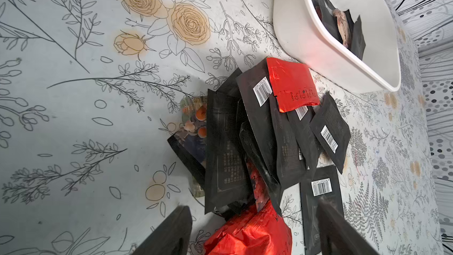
Prompt: To pan the camera from the orange-labelled sachet at (195, 116) toward the flat red foil sachet at (291, 85), which way should it turn, right or left?
Response: right

Prompt: From the camera's view, if the gripper moved a little leftward, would the space between it and the orange-labelled sachet at (195, 116) get smaller or larger?
Response: smaller

Prompt: For 'the gripper does not have the flat red foil sachet at (291, 85) on its ___ side' to be accurate in the camera view, which word goes in the blank, right or left?
Response: left

